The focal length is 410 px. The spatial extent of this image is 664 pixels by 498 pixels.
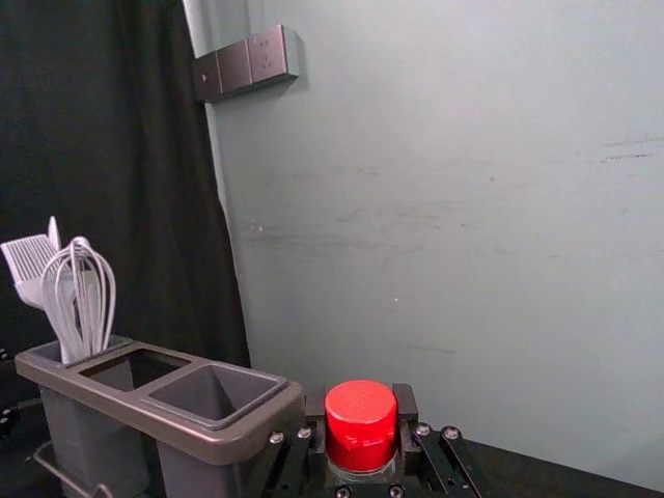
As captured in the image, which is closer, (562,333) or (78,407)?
(78,407)

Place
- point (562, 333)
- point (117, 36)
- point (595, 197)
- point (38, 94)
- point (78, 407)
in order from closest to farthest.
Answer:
point (78, 407)
point (595, 197)
point (562, 333)
point (38, 94)
point (117, 36)

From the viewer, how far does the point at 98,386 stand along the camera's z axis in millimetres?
236

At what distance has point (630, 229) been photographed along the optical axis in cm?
53.8

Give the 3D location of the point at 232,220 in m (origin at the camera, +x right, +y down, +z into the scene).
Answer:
(-0.228, -0.069, 0.952)

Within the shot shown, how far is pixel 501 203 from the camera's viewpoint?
62.1 centimetres

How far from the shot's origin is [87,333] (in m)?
0.29

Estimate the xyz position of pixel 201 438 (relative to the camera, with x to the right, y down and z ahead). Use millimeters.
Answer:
(-57, 83, 180)

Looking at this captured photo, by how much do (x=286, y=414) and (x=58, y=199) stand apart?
77.5cm

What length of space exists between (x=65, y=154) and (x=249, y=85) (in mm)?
373

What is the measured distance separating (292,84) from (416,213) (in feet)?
1.14

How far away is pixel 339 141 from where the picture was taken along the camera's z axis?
2.473 feet

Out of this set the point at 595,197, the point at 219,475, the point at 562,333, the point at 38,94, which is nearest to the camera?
the point at 219,475

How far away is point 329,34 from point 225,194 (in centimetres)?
41.4

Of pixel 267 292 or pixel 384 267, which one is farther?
pixel 267 292

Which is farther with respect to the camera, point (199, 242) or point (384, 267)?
point (199, 242)

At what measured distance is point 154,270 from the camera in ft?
2.93

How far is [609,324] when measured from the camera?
574 millimetres

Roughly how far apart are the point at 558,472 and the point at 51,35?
3.264 ft

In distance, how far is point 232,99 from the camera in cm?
87.2

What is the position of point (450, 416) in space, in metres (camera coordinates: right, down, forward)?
(0.218, 0.304, 0.742)

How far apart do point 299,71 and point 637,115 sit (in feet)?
1.78

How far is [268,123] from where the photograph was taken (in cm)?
83.9
